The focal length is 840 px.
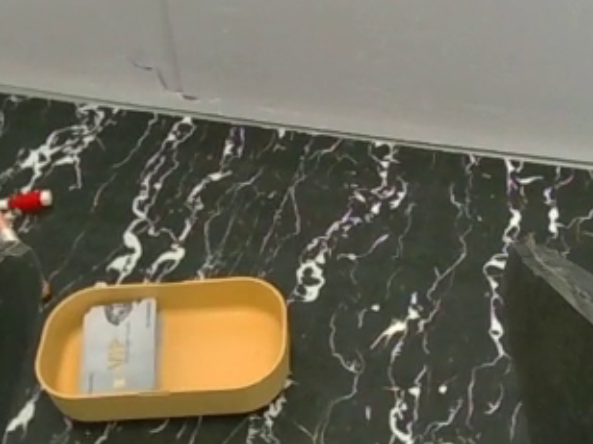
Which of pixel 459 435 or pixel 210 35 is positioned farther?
pixel 210 35

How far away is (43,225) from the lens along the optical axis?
79.3cm

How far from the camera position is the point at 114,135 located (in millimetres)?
872

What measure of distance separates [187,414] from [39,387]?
0.427 feet

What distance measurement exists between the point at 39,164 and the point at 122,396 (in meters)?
0.33

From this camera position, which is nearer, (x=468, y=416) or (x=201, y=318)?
(x=468, y=416)

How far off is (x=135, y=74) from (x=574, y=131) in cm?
45.9

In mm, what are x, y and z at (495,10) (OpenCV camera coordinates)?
(172, -183, 708)

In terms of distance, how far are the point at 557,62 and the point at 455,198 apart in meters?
0.15

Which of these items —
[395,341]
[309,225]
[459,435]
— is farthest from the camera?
[309,225]

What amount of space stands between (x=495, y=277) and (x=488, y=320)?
0.04 meters

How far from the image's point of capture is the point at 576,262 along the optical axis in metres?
0.70

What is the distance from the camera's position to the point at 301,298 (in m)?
0.70

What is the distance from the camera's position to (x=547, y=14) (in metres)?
0.69

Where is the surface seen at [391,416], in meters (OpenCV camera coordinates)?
(0.070, 0.142, 0.624)

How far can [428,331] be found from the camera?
670 mm

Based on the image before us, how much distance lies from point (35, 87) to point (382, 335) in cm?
51.2

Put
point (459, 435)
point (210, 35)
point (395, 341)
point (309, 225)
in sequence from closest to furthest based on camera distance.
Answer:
point (459, 435) → point (395, 341) → point (309, 225) → point (210, 35)

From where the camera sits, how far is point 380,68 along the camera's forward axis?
793mm

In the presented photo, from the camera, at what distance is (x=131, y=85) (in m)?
0.90

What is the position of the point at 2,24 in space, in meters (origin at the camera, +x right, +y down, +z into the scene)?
(-0.323, -0.219, 0.910)

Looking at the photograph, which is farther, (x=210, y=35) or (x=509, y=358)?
(x=210, y=35)

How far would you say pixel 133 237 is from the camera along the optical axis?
0.77m
